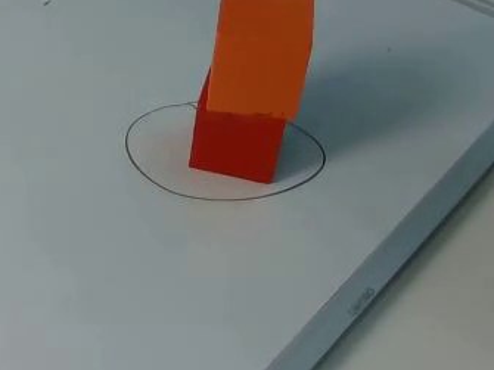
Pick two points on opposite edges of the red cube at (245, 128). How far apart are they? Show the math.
Real size ≈ 5.0 cm
Opposite edges: (194, 117), (282, 137)
Apparent size = sqrt((282 - 194)^2 + (137 - 117)^2) = 90 px
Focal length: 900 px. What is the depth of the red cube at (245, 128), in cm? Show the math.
Distance from the camera = focal length * real size / apparent size = 900 * 5.0 / 90 = 50.0 cm
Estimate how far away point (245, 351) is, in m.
0.454
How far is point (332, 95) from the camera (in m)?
0.586
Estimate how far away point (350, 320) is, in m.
0.469
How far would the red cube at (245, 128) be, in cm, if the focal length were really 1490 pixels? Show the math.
Distance from the camera = focal length * real size / apparent size = 1490 * 5.0 / 90 = 82.8 cm
